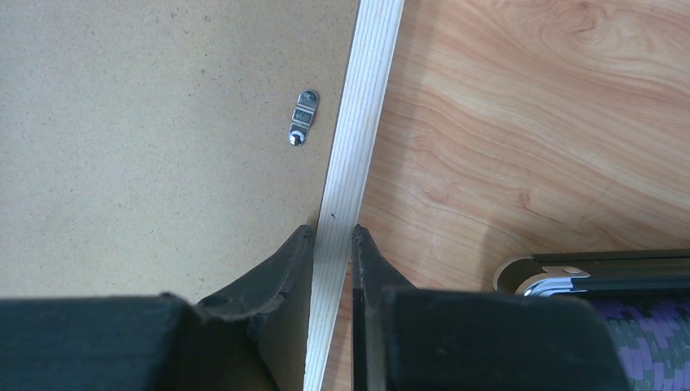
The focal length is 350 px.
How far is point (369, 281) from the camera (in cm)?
8.6
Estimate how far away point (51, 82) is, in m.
0.141
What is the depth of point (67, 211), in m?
0.154
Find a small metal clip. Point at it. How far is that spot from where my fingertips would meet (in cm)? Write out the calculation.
Where the fingertips would meet: pixel (327, 235), depth ≈ 14.9 cm
Small metal clip: pixel (307, 101), depth ≈ 13.9 cm
Ahead = object depth - fingertip depth = 13.9 - 14.9 = -1.0 cm
Right of the fingertips ≈ -0.7 cm
Down from the fingertips ≈ -5.4 cm
Total distance = sqrt(ahead^2 + right^2 + down^2) = sqrt((-1.0)^2 + (-0.7)^2 + (-5.4)^2) = 5.5 cm
